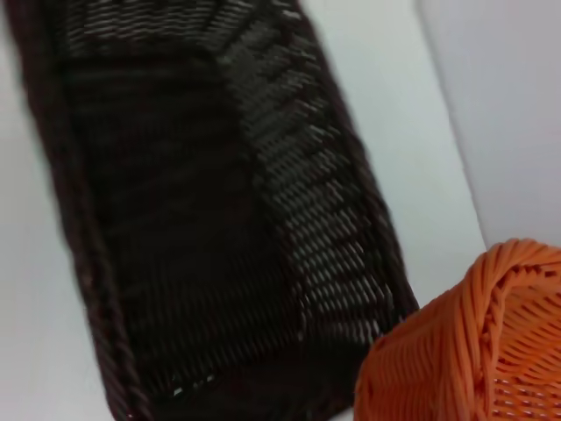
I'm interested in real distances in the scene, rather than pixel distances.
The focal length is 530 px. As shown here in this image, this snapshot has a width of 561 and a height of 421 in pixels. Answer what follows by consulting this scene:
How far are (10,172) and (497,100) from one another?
48.1 cm

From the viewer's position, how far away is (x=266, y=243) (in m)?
0.402

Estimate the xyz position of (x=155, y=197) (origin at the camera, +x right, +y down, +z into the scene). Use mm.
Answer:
(-89, -10, 362)

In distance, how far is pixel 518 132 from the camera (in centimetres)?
55.9

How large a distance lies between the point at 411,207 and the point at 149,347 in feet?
0.930

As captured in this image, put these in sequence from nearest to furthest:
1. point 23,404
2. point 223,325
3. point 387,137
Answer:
point 23,404, point 223,325, point 387,137

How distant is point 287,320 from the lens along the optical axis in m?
0.393

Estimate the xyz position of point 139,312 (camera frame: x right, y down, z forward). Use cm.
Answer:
(-9.2, 6.3, 33.5)

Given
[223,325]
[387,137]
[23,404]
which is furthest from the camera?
[387,137]

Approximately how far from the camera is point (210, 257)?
372mm

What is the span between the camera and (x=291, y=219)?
1.335 feet

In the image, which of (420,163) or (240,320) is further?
(420,163)

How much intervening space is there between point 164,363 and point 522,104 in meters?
0.442

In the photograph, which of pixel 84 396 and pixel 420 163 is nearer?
pixel 84 396

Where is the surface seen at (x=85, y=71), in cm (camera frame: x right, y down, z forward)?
(-13.6, -9.5, 36.2)

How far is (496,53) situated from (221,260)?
1.314 ft

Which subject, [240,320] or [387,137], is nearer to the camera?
[240,320]

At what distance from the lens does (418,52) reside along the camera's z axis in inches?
23.79

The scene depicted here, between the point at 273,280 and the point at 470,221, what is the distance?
10.12 inches

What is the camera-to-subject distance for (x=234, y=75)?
0.420m

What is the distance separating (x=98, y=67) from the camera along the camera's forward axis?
1.206 feet

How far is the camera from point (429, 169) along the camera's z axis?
543 millimetres

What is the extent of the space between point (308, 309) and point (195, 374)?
99 mm
